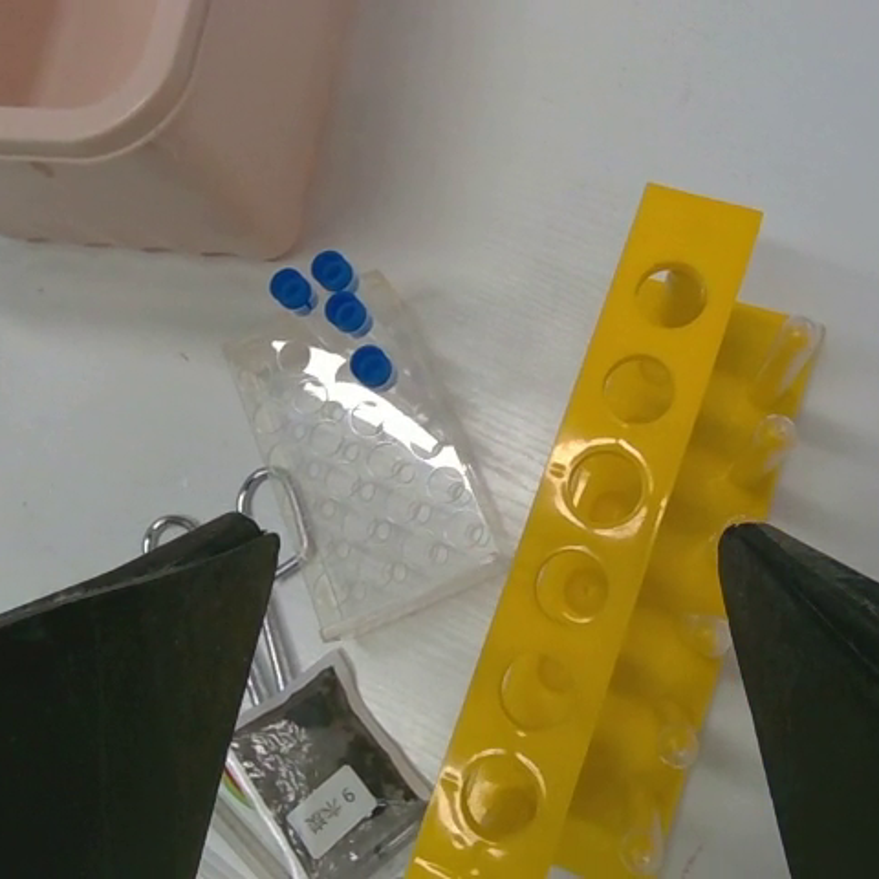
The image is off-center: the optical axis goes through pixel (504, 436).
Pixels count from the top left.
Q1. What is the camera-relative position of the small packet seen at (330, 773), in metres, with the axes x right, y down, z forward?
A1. (-0.068, 0.132, 0.308)

